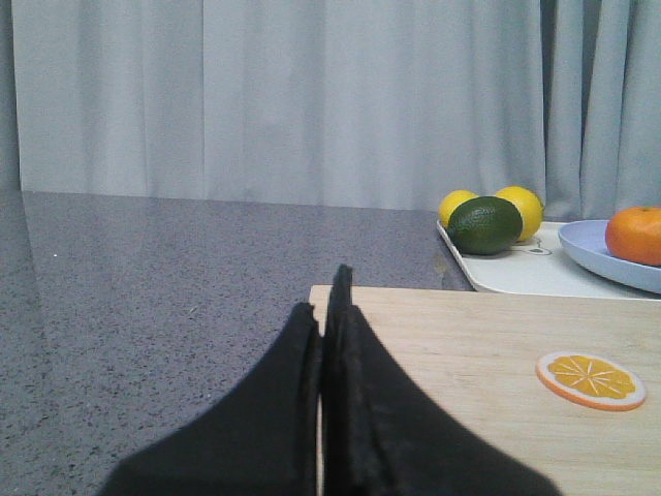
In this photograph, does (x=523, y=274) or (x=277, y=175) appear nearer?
(x=523, y=274)

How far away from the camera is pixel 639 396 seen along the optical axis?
0.931 ft

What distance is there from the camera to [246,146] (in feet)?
2.520

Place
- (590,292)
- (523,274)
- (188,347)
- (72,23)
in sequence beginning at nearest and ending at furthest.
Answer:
(188,347)
(590,292)
(523,274)
(72,23)

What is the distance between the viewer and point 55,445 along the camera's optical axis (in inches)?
9.92

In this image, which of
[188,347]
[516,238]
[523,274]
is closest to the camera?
[188,347]

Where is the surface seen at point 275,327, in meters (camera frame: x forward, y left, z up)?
(0.388, 0.043, -0.078)

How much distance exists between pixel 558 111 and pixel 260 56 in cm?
44.2

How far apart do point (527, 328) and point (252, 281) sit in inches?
9.55

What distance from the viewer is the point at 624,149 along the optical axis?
775 mm

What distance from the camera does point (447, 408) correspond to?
26.9 centimetres

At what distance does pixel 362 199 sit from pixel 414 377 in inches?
20.43

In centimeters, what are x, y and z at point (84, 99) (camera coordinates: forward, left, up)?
(74.8, 36.2, 18.4)

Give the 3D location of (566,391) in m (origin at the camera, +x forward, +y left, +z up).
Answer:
(0.284, -0.131, -0.092)

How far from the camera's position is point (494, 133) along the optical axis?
2.528 feet

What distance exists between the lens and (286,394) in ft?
0.258

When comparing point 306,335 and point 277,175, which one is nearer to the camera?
point 306,335

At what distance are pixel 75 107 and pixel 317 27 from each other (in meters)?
0.373

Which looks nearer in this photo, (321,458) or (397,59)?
(321,458)

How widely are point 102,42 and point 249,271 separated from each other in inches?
17.72

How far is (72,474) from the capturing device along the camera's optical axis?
23.3 centimetres

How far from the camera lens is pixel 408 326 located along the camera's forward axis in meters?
0.363

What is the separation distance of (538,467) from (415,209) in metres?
0.588
